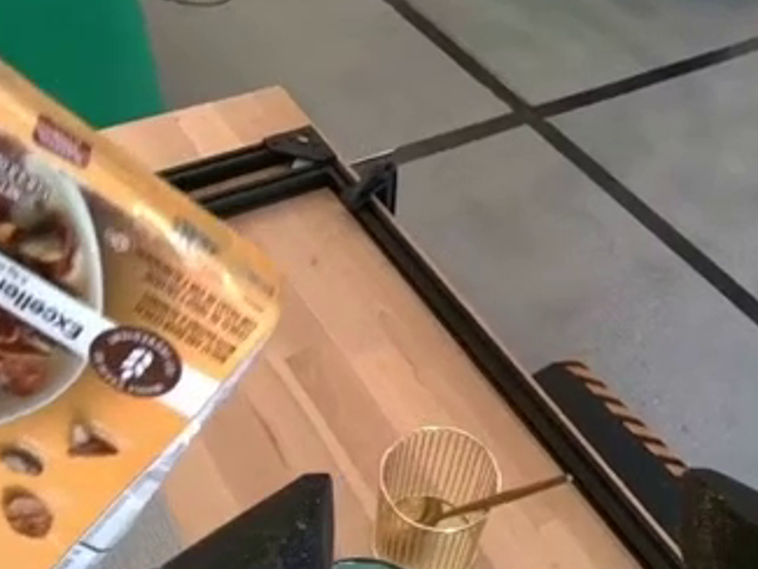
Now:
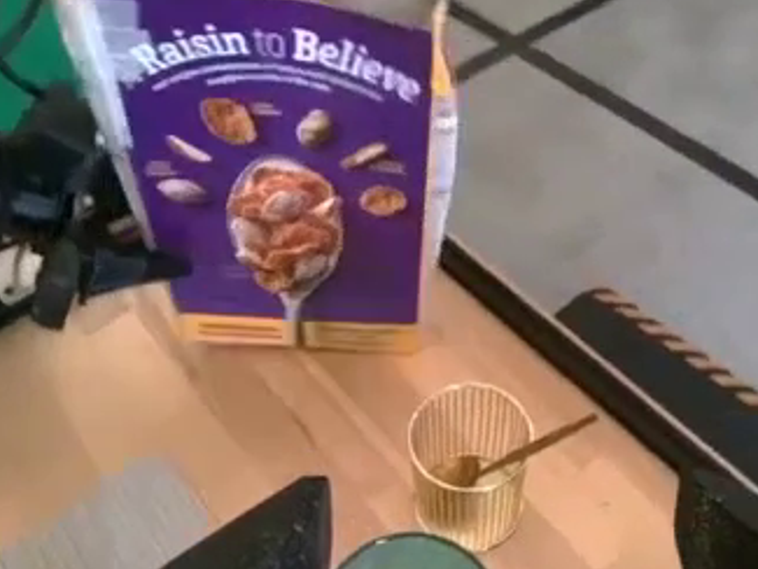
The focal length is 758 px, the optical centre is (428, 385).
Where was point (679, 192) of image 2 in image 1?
[663, 283]
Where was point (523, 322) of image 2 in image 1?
[502, 377]
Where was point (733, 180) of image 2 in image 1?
[715, 281]
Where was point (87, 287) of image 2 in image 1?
hidden
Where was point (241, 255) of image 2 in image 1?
hidden
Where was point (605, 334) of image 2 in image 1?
[574, 405]
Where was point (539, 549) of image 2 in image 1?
out of view
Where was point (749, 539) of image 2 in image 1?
on the gripper
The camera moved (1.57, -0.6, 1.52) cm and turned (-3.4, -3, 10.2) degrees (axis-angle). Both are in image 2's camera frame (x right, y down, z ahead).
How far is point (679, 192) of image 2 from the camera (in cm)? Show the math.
In image 1: (663, 283)
Lens distortion: small
Without the rotation = (663, 283) rotated by (3.4, 3, -10.2) degrees = (683, 190)
Disparity in x = 683 - 679 = 4 px, too small to triangulate
Depth ~ 199.5 cm
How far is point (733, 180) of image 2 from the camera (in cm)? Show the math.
In image 1: (715, 281)
Lens distortion: small
Without the rotation = (715, 281) rotated by (3.4, 3, -10.2) degrees = (737, 178)
Disparity in x = 737 - 733 = 4 px, too small to triangulate
Depth ~ 201.9 cm
